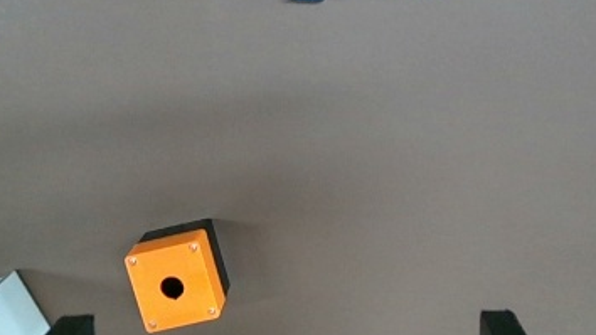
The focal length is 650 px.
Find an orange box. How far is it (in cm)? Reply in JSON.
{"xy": [177, 270], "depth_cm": 60.3}
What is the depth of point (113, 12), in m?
0.629
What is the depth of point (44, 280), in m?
0.672
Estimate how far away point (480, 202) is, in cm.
65.3
